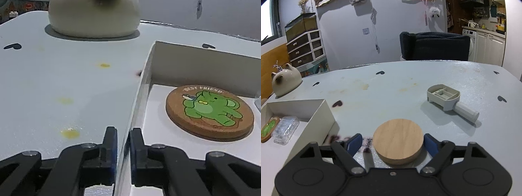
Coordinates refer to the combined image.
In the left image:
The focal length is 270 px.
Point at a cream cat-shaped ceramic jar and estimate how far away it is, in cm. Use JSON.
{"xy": [94, 5], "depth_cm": 45.3}
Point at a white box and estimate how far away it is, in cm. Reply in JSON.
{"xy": [251, 69], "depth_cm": 32.0}
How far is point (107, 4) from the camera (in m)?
0.459
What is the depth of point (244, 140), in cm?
24.1
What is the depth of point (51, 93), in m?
0.293
